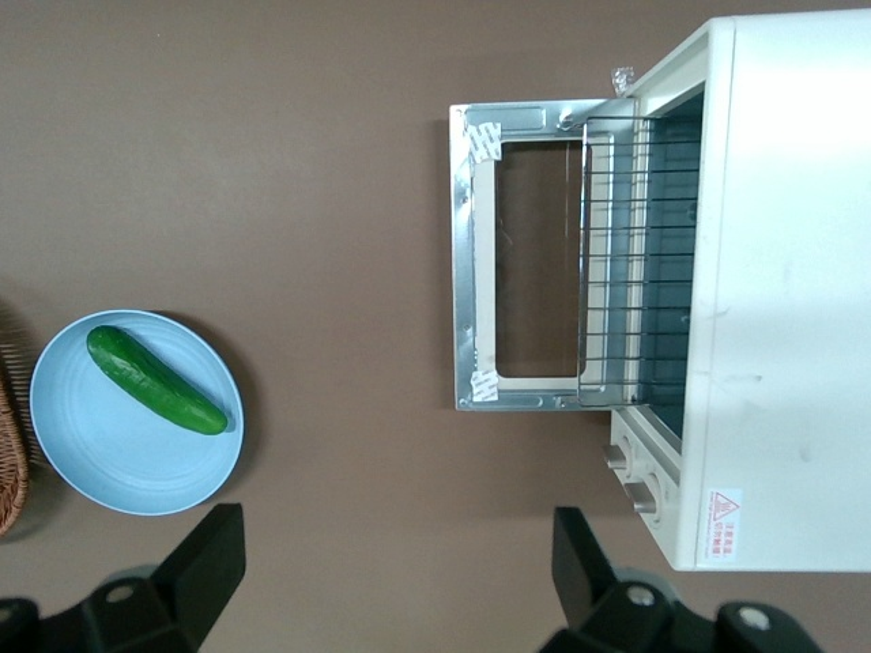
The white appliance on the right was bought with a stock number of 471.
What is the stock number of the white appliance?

Stock number 471

At what distance from the camera does the rack seen at x=613, y=259 appear? No need to be exact.

roughly 475 mm

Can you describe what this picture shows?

Seen from above, a brown surface holds a light blue plate with a green vegetable that looks like a cucumber, the edge of a woven basket, and a white toaster oven with its door open, while two black gripper parts show at the bottom.

How much left-right adjustment before the fingers are lined up with the rack seen at x=613, y=259? No need to be exact.

163 mm to the right

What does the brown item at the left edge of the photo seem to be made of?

It seems to be made of woven wicker.

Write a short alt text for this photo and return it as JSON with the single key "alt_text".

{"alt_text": "Green vegetable on a light blue plate near an open white toaster oven"}

